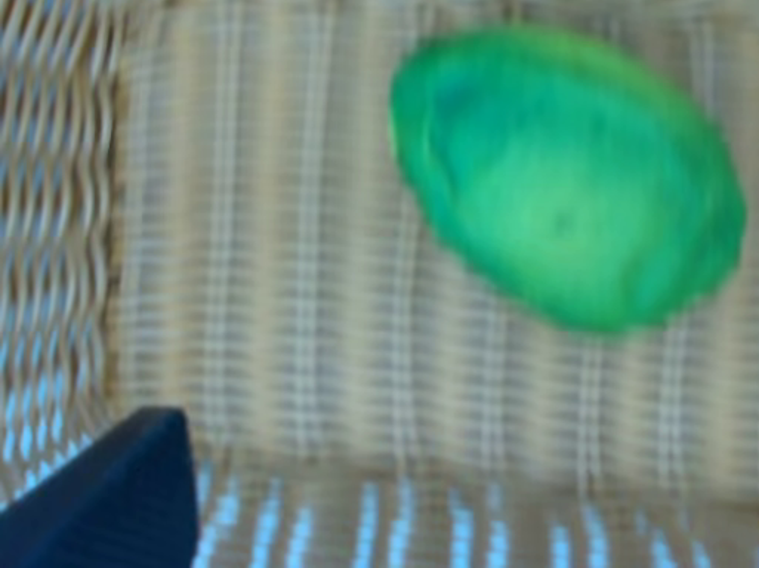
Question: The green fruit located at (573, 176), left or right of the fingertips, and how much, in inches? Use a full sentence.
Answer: The lateral shift required before the jaws line up with the green fruit located at (573, 176) is 0.6 inches right.

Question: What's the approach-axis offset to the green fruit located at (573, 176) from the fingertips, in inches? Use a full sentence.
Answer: The forward offset of the green fruit located at (573, 176) from the gripper's fingertips along the tool axis is 2.6 inches.

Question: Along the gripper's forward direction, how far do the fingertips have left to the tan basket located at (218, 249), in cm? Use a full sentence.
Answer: Along the tool axis, the tan basket located at (218, 249) sits beyond the tool tip by 12.5 centimetres.

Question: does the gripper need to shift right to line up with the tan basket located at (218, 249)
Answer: no

